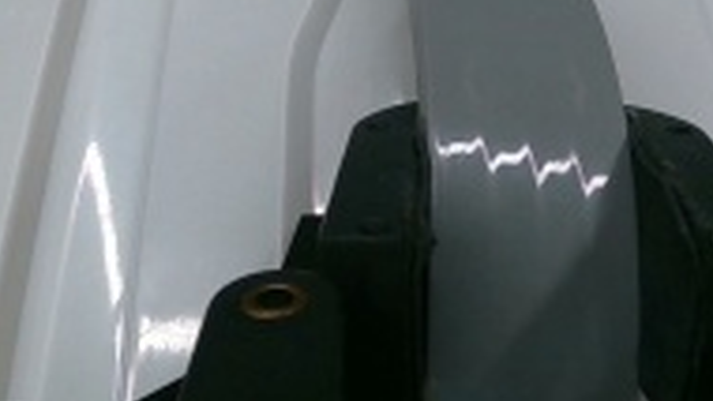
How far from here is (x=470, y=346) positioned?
8.5 cm

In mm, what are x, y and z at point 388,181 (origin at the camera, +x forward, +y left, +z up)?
(86, -4, 2)

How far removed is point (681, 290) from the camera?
0.248 ft

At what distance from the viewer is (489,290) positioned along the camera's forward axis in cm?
8.5

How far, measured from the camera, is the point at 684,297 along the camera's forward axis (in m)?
0.075

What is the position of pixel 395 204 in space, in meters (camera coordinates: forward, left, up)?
(0.082, -0.004, 0.000)

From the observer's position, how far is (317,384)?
6.3cm

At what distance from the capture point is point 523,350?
8.5cm

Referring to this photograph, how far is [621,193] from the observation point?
0.088 m

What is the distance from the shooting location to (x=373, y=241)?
76mm

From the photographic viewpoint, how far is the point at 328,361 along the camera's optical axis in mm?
65
